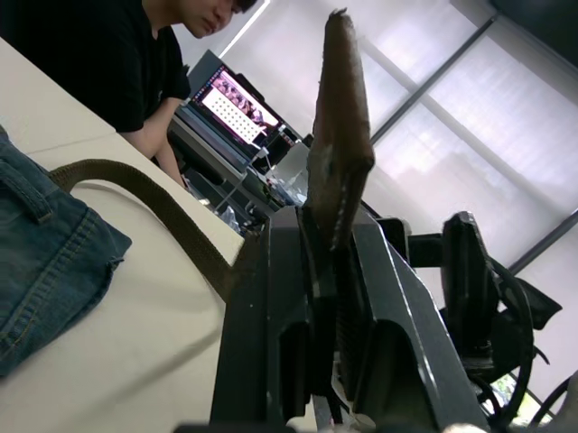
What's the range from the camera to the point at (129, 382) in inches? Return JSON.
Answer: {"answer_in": 8.4}
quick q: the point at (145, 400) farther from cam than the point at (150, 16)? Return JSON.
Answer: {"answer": false}
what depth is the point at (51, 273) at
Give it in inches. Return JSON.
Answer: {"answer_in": 8.5}
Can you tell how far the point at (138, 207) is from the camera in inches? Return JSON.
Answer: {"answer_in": 14.3}
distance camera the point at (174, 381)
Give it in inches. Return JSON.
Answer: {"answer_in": 9.3}
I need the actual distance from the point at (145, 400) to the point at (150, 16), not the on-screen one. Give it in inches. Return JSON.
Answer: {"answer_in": 37.4}
